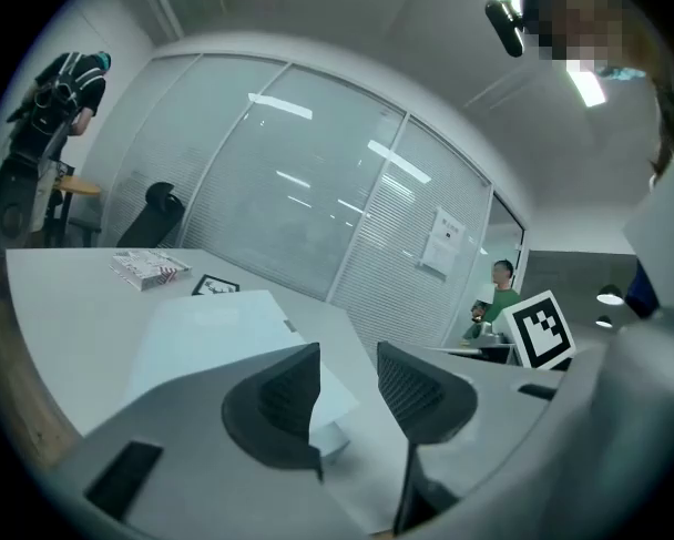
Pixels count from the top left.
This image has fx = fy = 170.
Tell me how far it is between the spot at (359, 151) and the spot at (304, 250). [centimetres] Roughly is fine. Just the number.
77
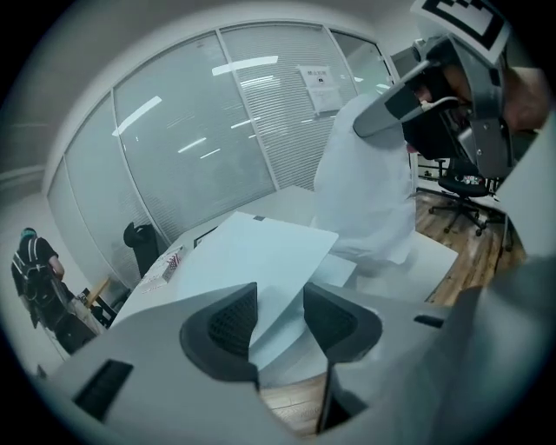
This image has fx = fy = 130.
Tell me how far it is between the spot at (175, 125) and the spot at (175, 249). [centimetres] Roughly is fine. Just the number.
89
